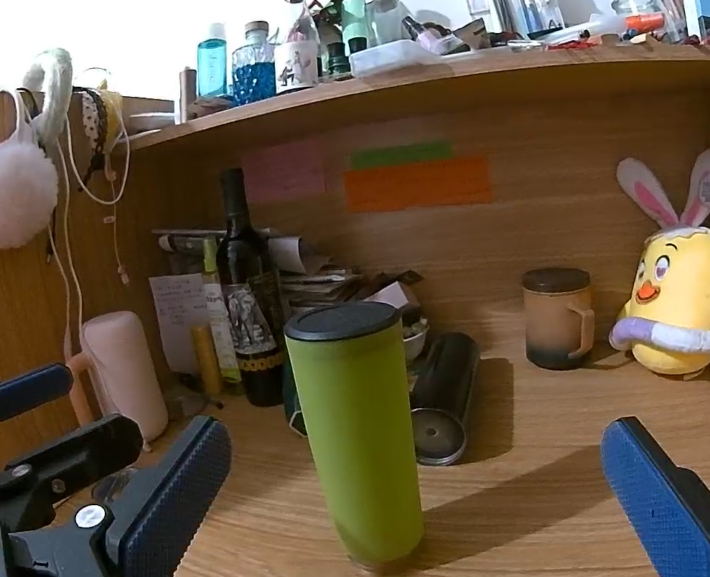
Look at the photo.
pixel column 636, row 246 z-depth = 20.2 inches.
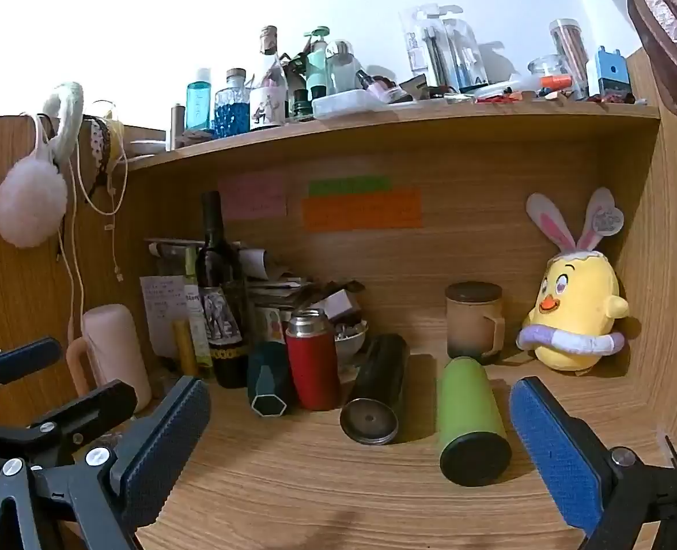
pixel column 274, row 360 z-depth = 18.0 inches.
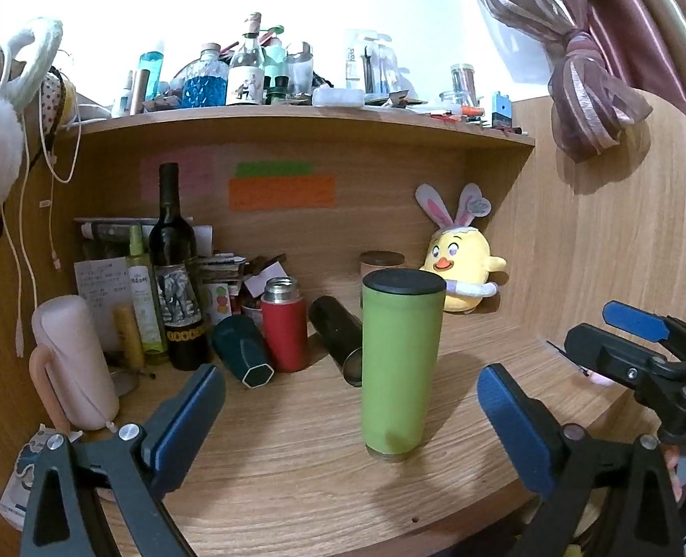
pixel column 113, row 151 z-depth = 15.1 inches.
